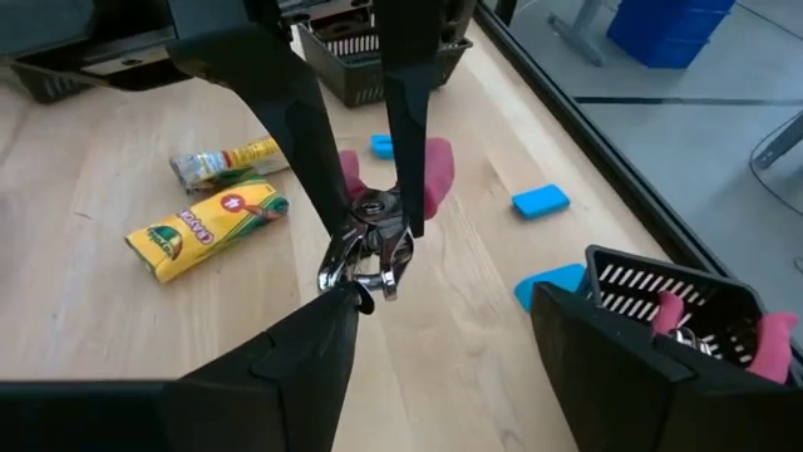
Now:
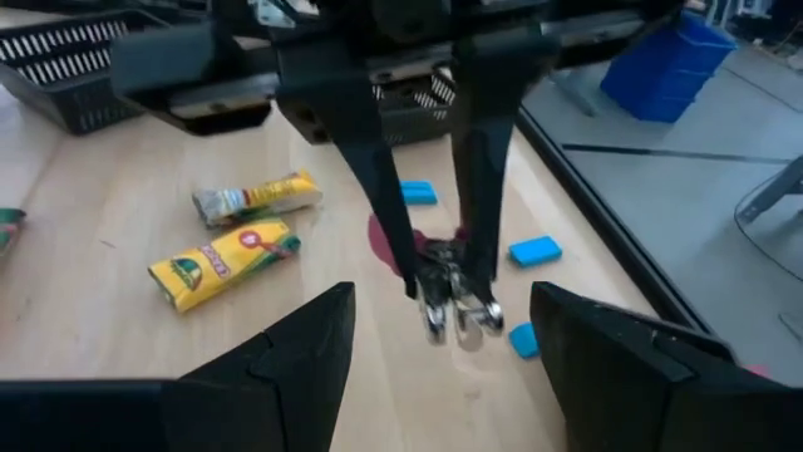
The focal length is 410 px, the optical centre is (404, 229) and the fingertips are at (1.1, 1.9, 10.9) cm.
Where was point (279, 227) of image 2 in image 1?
[264, 189]
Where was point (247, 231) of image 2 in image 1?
[230, 194]
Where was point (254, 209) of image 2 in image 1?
[236, 171]
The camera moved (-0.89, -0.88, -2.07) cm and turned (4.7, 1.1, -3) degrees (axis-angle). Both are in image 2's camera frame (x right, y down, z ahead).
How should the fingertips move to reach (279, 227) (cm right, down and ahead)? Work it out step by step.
Match in image 1: (264, 189)
Lens distortion: small
Corrected for the turn = (264, 189) rotated by (-4.7, -1.1, 3) degrees = (257, 215)
Shift in x = 257 − 279 = -22 px
Pixels from centre = 257 − 404 = -147 px
Depth = (focal length × move right − pixels from centre × move ahead) ÷ shift = (410 × (-0.89) − (-147) × (-2.07)) ÷ (-22) = (-364.9 − 304.29) ÷ (-22) = -669.19 ÷ (-22) = 30.4 cm
Right of the camera = (x − centre x) × depth ÷ focal length = (279 − 404) × 30.4 ÷ 410 = -9.3 cm
Down from the camera = (y − centre y) × depth ÷ focal length = (227 − 229) × 30.4 ÷ 410 = -0.1 cm
From the fingertips = (right, down, depth) − fingertips = (-9.3, -0.1, 30.4) − (1.1, 1.9, 10.9) = (-10.4, -2.0, 19.5) cm
Would closing now pinch that exact spot? no
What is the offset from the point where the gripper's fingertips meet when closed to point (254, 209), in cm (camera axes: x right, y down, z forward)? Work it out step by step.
Match in image 1: (236, 171)
Lens distortion: small
Corrected for the turn = (236, 171) rotated by (-4.7, -1.1, 3) degrees = (231, 196)
Shift in x = 231 − 254 = -23 px
Pixels from centre = 231 − 404 = -173 px
Depth = (focal length × move right − pixels from centre × move ahead) ÷ shift = (410 × (-0.89) − (-173) × (-2.07)) ÷ (-23) = (-364.9 − 358.11) ÷ (-23) = -723.01 ÷ (-23) = 31.4 cm
Right of the camera = (x − centre x) × depth ÷ focal length = (254 − 404) × 31.4 ÷ 410 = -11.5 cm
Down from the camera = (y − centre y) × depth ÷ focal length = (209 − 229) × 31.4 ÷ 410 = -1.5 cm
From the fingertips = (right, down, depth) − fingertips = (-11.5, -1.5, 31.4) − (1.1, 1.9, 10.9) = (-12.6, -3.4, 20.5) cm
Would closing now pinch that exact spot? no
